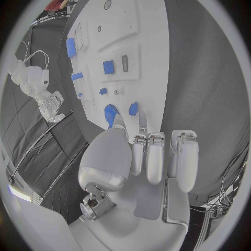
Input: What's the distance from my viewpoint to the small blue peg @ <133, 109>? Reply in plain English.
Output: From the lens, the small blue peg @ <133, 109> is about 14.6 centimetres away.
Input: Kindly provide the distance between the small blue peg @ <133, 109> and the surface at <80, 107>. Reply in plain English.
Output: From the small blue peg @ <133, 109> to the surface at <80, 107> it is 40.7 centimetres.
Input: From this vantage point, how far off is the surface at <128, 74>? Reply in plain English.
Output: The estimated depth of the surface at <128, 74> from the camera is 12.4 centimetres.
Input: Which is more close to camera, the surface at <73, 187> or the surface at <137, 63>? Reply in plain English.
Output: The nearer to the camera, of the surface at <73, 187> and the surface at <137, 63>, is the surface at <137, 63>.
